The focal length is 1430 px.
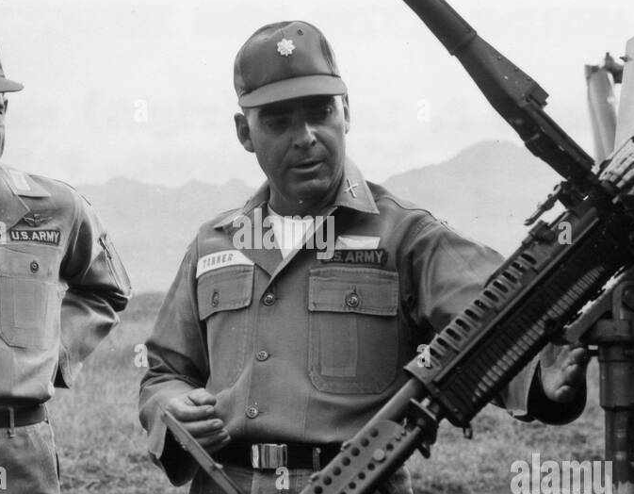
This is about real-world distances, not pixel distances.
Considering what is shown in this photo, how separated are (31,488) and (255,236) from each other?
0.91 m

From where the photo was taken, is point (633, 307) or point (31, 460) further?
point (31, 460)

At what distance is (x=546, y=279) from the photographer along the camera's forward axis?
2.32 metres

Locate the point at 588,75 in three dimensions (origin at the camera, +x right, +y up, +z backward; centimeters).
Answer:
(76, 48, -402)

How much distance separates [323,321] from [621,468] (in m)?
0.83

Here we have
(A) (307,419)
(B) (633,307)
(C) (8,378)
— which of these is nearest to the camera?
(B) (633,307)

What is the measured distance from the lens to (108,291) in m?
3.83

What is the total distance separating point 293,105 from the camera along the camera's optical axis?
2.86 meters

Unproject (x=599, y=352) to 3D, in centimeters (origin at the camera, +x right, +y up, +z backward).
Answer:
(45, -17, -227)

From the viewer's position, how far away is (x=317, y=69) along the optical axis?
2878 millimetres

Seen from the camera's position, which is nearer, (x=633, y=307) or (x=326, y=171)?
(x=633, y=307)

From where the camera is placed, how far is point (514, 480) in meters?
3.11

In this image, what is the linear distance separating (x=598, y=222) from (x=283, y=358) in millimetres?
789

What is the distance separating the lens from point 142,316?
8.44 metres

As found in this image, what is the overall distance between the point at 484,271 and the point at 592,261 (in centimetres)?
43

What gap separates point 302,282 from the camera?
291 centimetres

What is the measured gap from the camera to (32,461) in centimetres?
341

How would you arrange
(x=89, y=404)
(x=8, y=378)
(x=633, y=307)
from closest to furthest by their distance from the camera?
(x=633, y=307), (x=8, y=378), (x=89, y=404)

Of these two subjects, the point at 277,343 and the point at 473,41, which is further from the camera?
the point at 277,343

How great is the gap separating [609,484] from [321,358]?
70 centimetres

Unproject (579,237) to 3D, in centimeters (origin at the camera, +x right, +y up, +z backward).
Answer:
(43, 2, -232)

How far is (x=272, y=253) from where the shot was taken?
9.71 feet

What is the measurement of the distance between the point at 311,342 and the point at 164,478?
428cm
